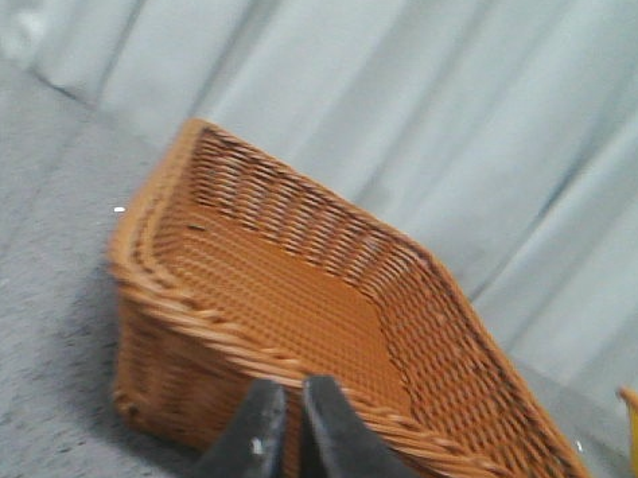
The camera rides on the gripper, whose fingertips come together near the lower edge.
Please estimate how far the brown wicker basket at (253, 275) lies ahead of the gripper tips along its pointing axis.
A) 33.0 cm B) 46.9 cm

A

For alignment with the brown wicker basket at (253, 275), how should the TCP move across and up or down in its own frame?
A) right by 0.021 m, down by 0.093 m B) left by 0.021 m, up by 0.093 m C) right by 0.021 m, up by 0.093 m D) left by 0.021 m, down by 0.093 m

D

